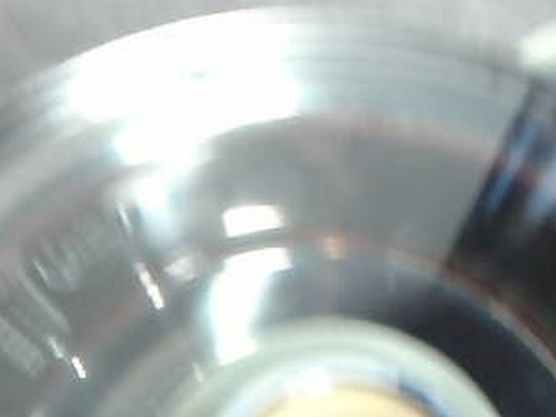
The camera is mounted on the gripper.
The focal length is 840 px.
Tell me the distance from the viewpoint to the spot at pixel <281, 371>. 12.6 cm
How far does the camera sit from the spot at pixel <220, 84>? 21.7 cm
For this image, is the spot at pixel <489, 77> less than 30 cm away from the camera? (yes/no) yes
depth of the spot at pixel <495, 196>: 22.5 cm
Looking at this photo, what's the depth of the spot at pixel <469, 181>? 22.5 cm
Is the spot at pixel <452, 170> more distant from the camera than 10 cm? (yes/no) yes
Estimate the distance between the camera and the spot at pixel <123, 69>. 21.4 cm
